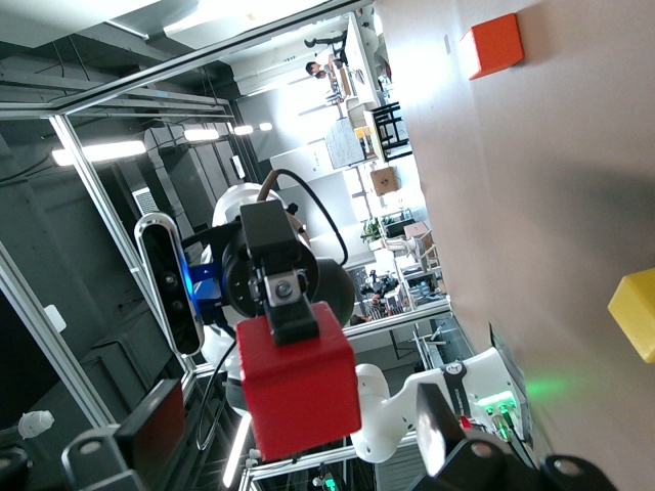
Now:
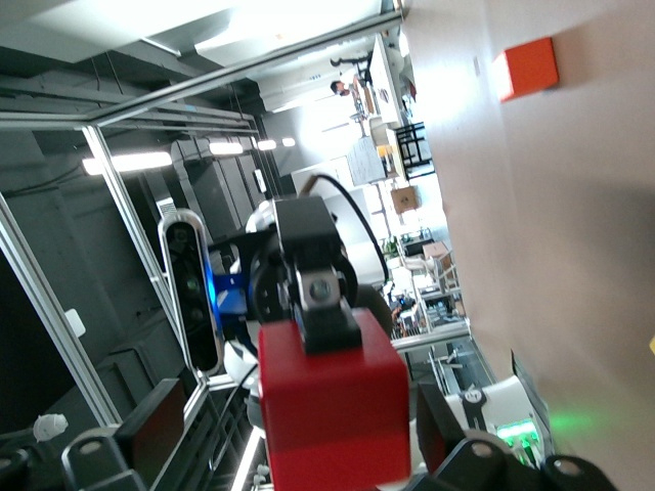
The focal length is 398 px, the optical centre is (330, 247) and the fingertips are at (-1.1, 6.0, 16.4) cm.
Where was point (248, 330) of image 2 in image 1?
[224, 315]
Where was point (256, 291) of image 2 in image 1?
[229, 280]
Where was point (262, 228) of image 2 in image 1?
[231, 221]
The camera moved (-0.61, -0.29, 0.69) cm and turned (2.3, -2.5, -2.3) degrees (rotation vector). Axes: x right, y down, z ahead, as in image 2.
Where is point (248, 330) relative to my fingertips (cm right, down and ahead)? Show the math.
Match in image 1: (224, 315)
Lens distortion: small
With the camera's turn undone = (224, 315) rotated by (-2.3, 2.5, 2.3) degrees = (239, 327)
Shift in x = 239 - 248 = -9 px, too small to triangulate
Depth by eye ≈ 29.1 cm
Right of the camera = (x - centre x) * depth / focal length = (248 - 330) * 29.1 / 398 = -6.0 cm
Down from the camera = (y - centre y) * depth / focal length = (330 - 247) * 29.1 / 398 = 6.1 cm
Offset = (right, down, depth) - fingertips = (-6.0, 6.1, 29.1) - (-1.1, 6.0, 16.4) = (-4.9, 0.1, 12.7) cm
Between the fingers? no
